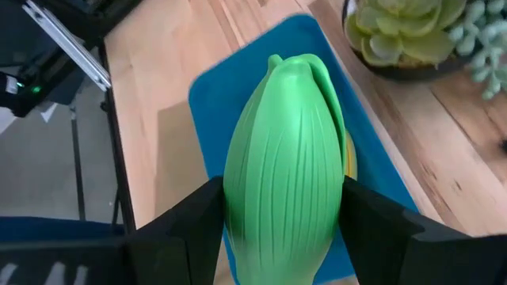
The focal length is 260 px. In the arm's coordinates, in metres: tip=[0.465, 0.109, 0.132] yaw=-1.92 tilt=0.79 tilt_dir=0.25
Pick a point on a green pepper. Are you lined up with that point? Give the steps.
Green pepper: pixel (285, 166)
Spot straight below the gripper: (284, 187)
Offset right in the picture ≈ 0.015 m
Offset up in the picture ≈ 0.002 m
Picture right, in the arm's axes = (cos(yaw), sin(yaw)) = (cos(-1.92), sin(-1.92)) = (-0.342, -0.940)
Picture up, in the arm's axes = (-sin(yaw), cos(yaw)) = (0.940, -0.342)
Move = offset right × picture right + offset up × picture up = 0.015 × (-0.342, -0.940) + 0.002 × (0.940, -0.342) = (-0.003, -0.015) m
New position = tip + move = (0.465, 0.109) + (-0.003, -0.015) = (0.462, 0.094) m
Distance to move = √((-0.003)² + (-0.015)²) = 0.015 m
Lined up (within 0.02 m)? 0.015 < 0.02, so yes
